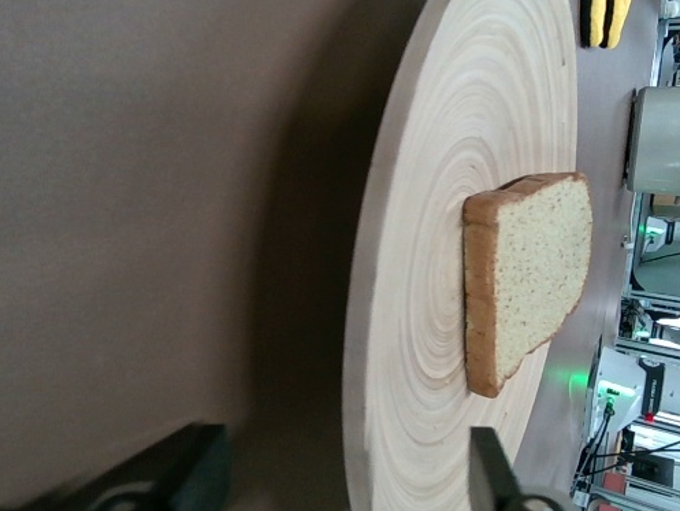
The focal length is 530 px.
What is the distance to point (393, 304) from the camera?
0.20 m

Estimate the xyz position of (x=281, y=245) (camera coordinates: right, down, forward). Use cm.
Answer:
(-1.8, -0.3, 16.9)

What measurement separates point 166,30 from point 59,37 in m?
0.03

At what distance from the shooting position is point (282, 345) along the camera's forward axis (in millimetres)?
177

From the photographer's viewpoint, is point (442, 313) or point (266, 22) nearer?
point (266, 22)

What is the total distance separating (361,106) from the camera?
0.20 metres

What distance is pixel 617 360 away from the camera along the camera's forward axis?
1186 millimetres

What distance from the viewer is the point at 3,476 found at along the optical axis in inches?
4.18

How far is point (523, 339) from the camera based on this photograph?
312mm

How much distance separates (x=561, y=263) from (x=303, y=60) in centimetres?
24.2

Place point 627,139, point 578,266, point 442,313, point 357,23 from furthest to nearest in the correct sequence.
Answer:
point 627,139 > point 578,266 > point 442,313 > point 357,23

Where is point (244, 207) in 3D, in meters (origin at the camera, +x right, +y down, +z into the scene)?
(-0.027, -0.014, 0.153)

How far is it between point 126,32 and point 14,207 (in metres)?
0.04

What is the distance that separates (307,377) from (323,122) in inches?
3.51

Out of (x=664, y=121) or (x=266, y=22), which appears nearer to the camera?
(x=266, y=22)

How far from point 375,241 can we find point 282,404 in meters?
0.08

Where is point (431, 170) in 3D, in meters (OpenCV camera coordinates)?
(0.039, -0.036, 0.221)

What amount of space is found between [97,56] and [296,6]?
0.224 ft

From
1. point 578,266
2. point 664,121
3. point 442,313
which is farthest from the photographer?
point 664,121

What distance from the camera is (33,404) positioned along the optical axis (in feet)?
0.36

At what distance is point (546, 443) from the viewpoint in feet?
2.38

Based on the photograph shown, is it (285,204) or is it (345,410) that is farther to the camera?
(285,204)

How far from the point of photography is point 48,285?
108 millimetres
